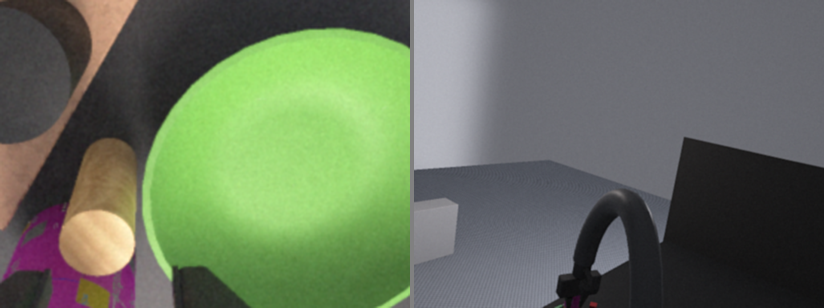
**camera distance: the cylinder @ x=102, y=210 less than the bowl @ x=314, y=177? Answer yes or no.**
yes

**How far does the spot at x=351, y=125 lie from the point of view of this shot? [inches] Tell me briefly.**
Looks like 8.4 inches.

**How far away from the viewer does the spot at x=319, y=247 sit? [inches] Tell me briefly.**
9.1 inches from the camera.

**I'd like the distance from the camera to the spot at x=106, y=282. [inches] Tell me briefly.**
6.8 inches, roughly.

**how far between the cylinder @ x=102, y=210 and the bowl @ x=314, y=177
[inches] Tell me briefly.**
Looks like 4.2 inches.

**How far into the scene is the spot at x=202, y=154, counting from the camera? [inches] Tell me briefly.**
8.2 inches.

